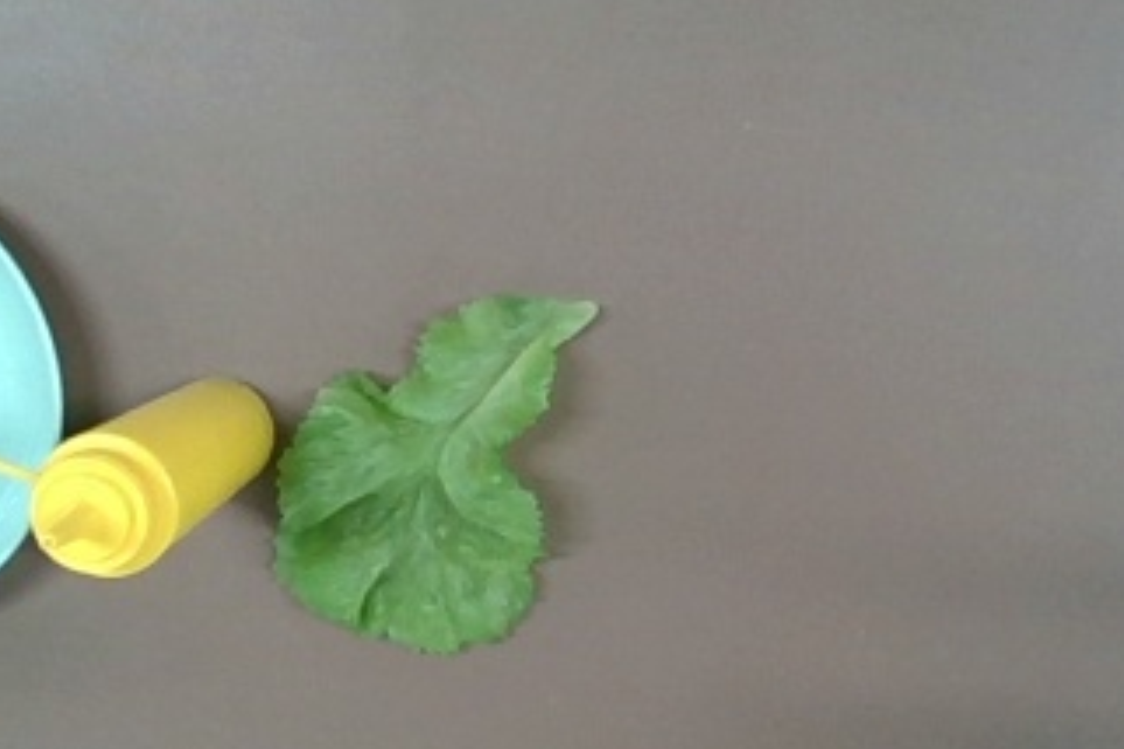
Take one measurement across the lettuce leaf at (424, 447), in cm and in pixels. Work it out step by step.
Real size ≈ 14.1 cm
Edge pixels: (383, 635), (455, 310)
Size in pixels = √((455 − 383)² + (635 − 310)²) = 333 px
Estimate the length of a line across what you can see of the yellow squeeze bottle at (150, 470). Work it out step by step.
Real size ≈ 4.5 cm
Edge pixels: (107, 420), (195, 524)
Size in pixels = √((195 − 107)² + (524 − 420)²) = 136 px
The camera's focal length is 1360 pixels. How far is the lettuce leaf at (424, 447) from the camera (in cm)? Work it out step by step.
Depth = focal length × real size ÷ size in pixels = 1360 × 14.1 ÷ 333 = 57.6 cm
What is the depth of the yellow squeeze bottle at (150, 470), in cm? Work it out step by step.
Depth = focal length × real size ÷ size in pixels = 1360 × 4.5 ÷ 136 = 45.0 cm
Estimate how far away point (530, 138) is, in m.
0.54
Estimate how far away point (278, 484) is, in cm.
55.9
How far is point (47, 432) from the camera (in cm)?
55.1
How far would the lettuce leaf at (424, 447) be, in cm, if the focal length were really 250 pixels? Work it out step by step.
Depth = focal length × real size ÷ size in pixels = 250 × 14.1 ÷ 333 = 10.6 cm
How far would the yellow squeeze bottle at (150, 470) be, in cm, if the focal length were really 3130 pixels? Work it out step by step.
Depth = focal length × real size ÷ size in pixels = 3130 × 4.5 ÷ 136 = 103.6 cm
